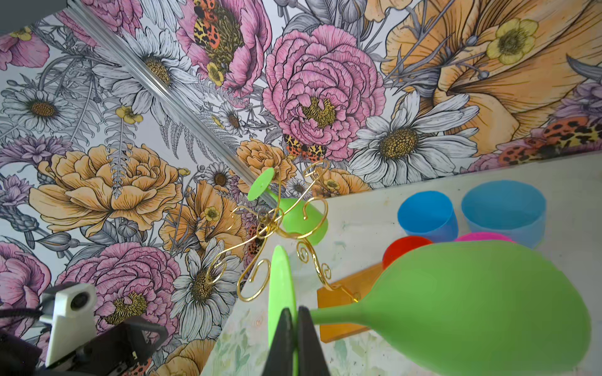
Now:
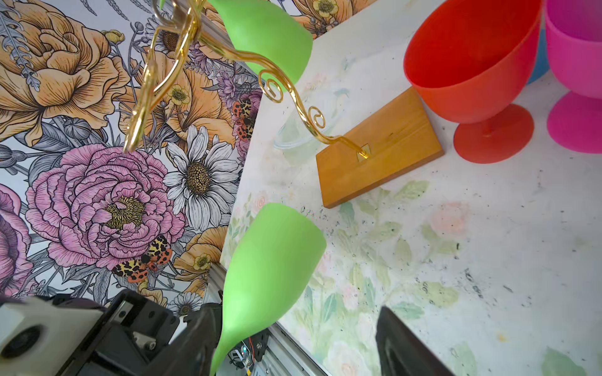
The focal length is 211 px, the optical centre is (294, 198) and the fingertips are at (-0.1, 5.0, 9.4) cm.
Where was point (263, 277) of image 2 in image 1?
out of view
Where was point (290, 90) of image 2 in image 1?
[312, 254]
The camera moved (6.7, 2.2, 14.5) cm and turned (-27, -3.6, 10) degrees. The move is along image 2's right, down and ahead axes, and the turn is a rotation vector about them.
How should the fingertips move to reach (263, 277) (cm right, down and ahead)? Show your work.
Same point in image 1: out of view, so can't triangulate
Depth by eye ≈ 17.3 cm
Right of the camera ≈ -2.5 cm
Down from the camera ≈ 6.0 cm
Offset = (right, down, depth) - fingertips = (-2.5, 6.0, 17.3) - (-0.1, 5.0, 9.4) = (-2.4, 1.0, 7.9) cm
Is that point where the fingertips would close? no
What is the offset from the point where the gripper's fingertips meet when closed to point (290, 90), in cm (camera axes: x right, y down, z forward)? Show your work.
Same point in image 1: (312, 254)
Lens distortion: small, but non-square pixels can throw off triangulation
Depth by eye ≈ 26.9 cm
Right of the camera ≈ -0.6 cm
Down from the camera ≈ -13.0 cm
Offset = (right, down, depth) - fingertips = (-0.6, -13.0, 26.9) - (-0.1, 5.0, 9.4) = (-0.5, -18.0, 17.5) cm
Is that point where the fingertips would close? no
